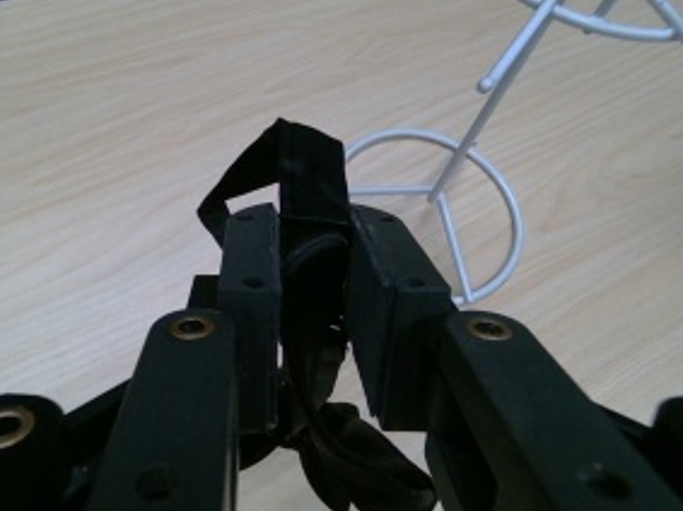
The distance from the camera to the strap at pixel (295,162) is 12.4 cm.
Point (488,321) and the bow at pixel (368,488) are 5.0 cm apart.
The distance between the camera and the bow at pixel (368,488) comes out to 10.9 cm.
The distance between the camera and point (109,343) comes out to 29.0 cm.
